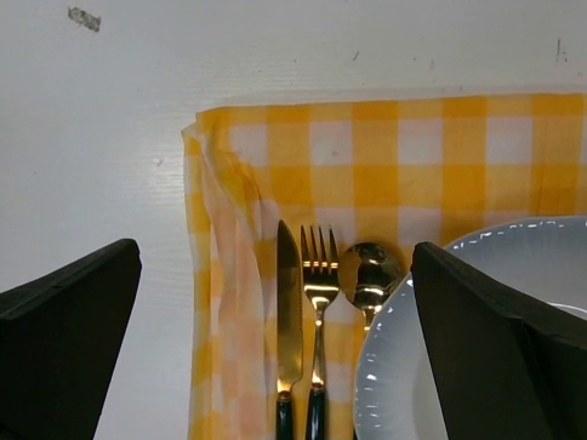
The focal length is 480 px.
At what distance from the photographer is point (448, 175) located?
10.41 inches

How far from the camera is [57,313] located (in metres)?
0.102

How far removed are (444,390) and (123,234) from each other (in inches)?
10.99

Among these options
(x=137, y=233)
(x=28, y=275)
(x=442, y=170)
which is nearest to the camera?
(x=442, y=170)

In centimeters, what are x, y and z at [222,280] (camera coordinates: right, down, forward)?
(-4.6, 3.9, 31.0)

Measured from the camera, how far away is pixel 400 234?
28.2 cm

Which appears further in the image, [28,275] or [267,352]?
[28,275]

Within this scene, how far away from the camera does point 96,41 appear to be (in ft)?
1.111

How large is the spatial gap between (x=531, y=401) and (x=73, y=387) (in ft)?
0.311

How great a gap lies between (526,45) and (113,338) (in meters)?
0.264

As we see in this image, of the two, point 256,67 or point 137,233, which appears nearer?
point 256,67

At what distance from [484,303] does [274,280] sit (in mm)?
222

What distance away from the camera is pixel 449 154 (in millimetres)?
262

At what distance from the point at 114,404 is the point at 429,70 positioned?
12.66 inches

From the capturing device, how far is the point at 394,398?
10.58 inches

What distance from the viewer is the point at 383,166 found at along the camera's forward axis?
0.271 m

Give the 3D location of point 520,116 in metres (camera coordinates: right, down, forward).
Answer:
(0.123, -0.056, 0.253)

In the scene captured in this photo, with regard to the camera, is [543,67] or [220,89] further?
[220,89]

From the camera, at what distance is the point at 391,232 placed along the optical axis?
0.930 feet

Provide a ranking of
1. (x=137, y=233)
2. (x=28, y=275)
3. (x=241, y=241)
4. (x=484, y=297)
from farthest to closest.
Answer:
(x=28, y=275), (x=137, y=233), (x=241, y=241), (x=484, y=297)

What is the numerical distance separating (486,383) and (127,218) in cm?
29.8

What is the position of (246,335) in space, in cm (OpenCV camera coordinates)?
(-3.0, 7.4, 31.4)

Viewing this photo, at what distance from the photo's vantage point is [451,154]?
262 millimetres
